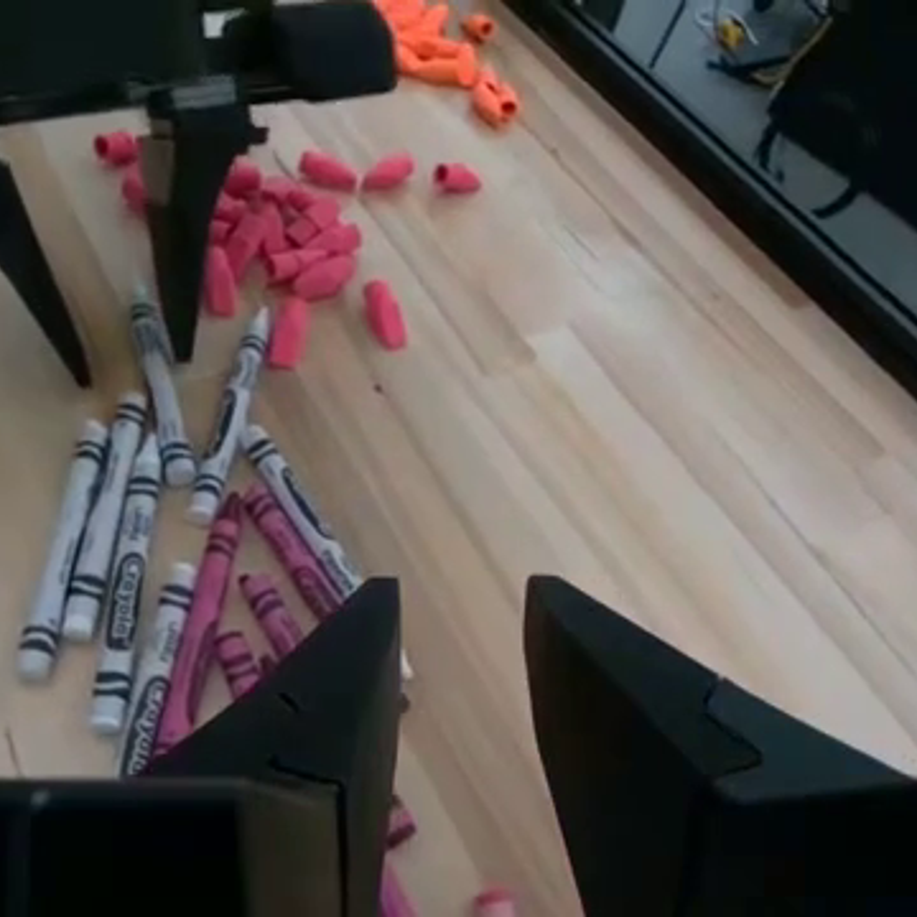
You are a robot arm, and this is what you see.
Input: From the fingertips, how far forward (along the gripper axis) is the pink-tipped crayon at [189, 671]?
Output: 0.084 m
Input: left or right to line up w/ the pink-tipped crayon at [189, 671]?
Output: Left
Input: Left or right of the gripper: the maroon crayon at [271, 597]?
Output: Left
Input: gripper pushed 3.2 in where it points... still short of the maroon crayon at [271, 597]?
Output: Yes
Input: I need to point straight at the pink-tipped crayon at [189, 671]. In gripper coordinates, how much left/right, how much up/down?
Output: Left 0.063 m / down 0.068 m
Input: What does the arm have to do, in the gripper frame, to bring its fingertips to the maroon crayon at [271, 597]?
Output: Left 0.045 m / down 0.060 m / forward 0.108 m
